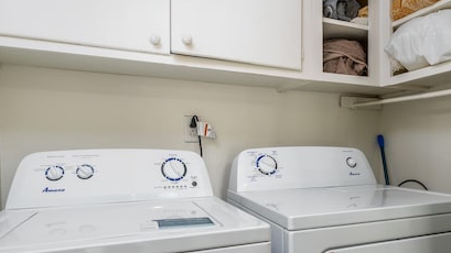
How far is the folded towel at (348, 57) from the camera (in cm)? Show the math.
Edge pixels: (323, 57), (367, 57)
Real span ≈ 22.2 cm
Span in pixels = 367 - 323 = 44 px
Focal length ≈ 300 px
Distance = focal length · real span / span in pixels = 300 · 22.2 / 44 = 151.4 cm
